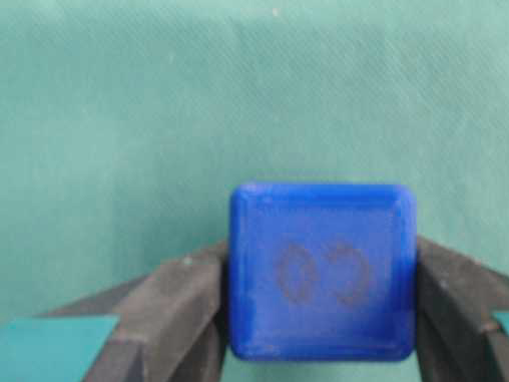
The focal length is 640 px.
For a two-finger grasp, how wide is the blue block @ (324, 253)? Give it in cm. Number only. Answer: 4
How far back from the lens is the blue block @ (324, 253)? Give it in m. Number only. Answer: 0.13
